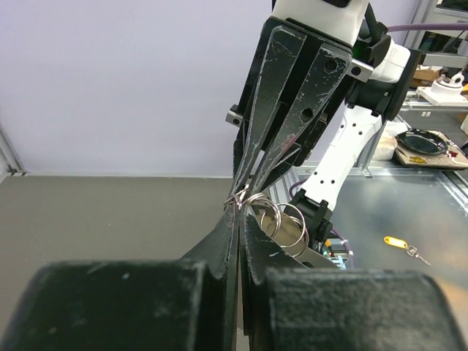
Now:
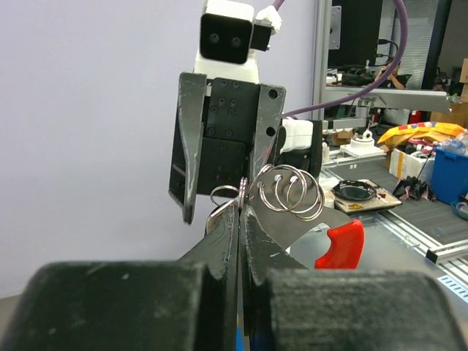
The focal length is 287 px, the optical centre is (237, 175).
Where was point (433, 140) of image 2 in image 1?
out of view
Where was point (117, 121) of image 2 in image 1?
[178, 14]
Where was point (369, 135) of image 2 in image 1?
[459, 80]
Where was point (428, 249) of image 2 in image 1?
out of view
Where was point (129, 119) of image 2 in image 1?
[192, 14]
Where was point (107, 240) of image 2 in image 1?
[154, 143]
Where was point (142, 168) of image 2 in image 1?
[197, 74]
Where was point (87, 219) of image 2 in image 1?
[137, 118]
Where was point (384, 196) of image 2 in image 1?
[455, 155]
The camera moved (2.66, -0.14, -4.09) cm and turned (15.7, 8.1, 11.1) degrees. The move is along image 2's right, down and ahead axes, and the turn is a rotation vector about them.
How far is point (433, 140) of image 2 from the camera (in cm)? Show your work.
Same point in image 1: out of view, so can't triangulate
Depth by eye ≈ 275.6 cm
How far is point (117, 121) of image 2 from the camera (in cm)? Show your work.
Same point in image 1: (178, 14)
Lens distortion: small
Corrected for the turn = (178, 14) rotated by (-15.7, -8.1, -11.1) degrees = (121, 117)
Disparity in x = 121 − 117 = 4 px, too small to triangulate
Depth by eye ≈ 68.2 cm
